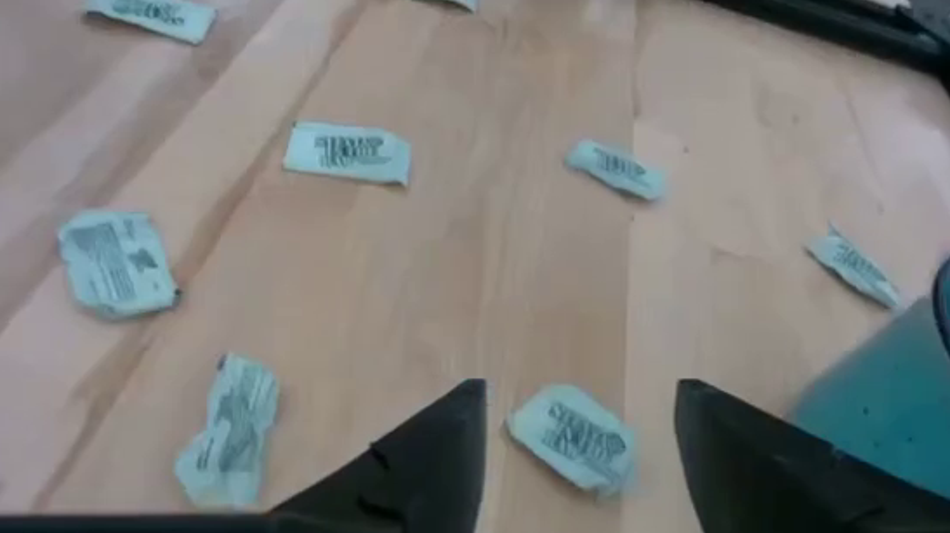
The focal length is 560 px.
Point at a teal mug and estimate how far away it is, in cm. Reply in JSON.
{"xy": [945, 403], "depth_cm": 17.0}
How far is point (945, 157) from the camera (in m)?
0.435
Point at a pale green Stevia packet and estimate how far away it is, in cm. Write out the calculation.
Location: (362, 153)
Edge pixels: (289, 143), (408, 159)
Size in the image = √((408 - 289)² + (159 - 143)²) = 120 px
Physical size ≈ 6.0 cm
Depth = focal length × physical size / size in the image = 560 × 6.0 / 120 = 28.0 cm
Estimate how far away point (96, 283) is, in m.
0.216
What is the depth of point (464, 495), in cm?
8.3
